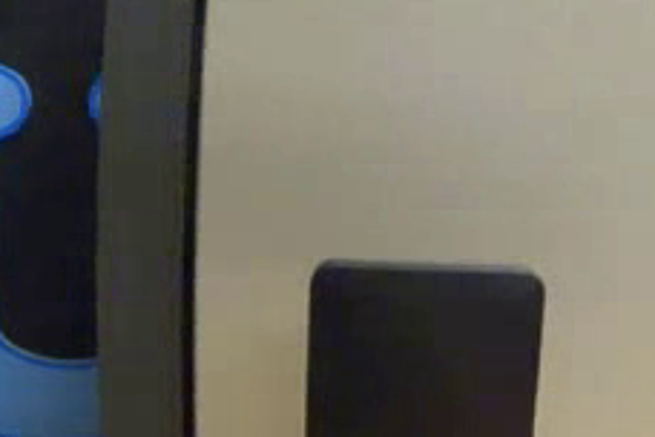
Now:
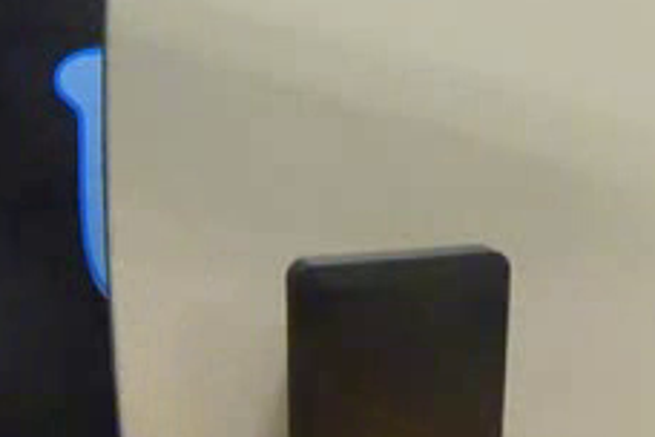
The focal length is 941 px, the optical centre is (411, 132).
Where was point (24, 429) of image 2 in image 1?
out of view
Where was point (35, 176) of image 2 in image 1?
out of view
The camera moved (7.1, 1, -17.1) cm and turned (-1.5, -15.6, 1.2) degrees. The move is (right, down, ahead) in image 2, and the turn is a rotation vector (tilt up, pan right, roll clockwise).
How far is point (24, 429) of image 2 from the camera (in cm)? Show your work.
In image 1: out of view, so can't triangulate
Depth by eye ≈ 81.5 cm
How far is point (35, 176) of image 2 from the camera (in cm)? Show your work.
In image 1: out of view, so can't triangulate
Depth by eye ≈ 81.5 cm
